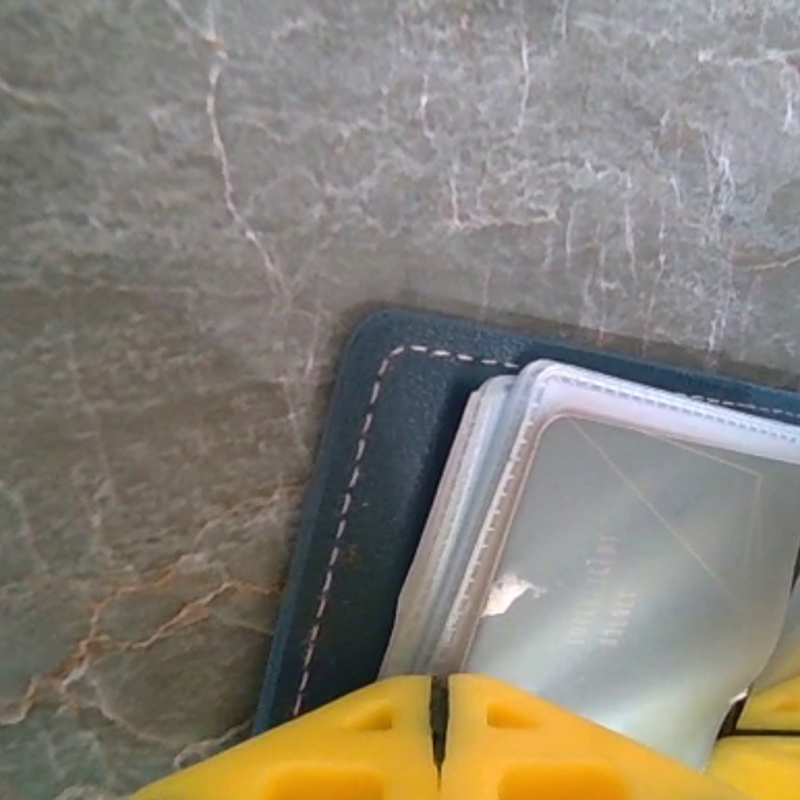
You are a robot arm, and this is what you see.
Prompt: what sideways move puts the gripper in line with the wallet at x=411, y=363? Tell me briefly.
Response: From here, 3 millimeters left.

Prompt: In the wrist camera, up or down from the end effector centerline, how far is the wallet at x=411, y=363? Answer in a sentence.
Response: I'd say 41 millimeters up.

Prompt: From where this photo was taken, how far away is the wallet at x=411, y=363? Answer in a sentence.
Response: The camera is 82 millimeters from the wallet at x=411, y=363.

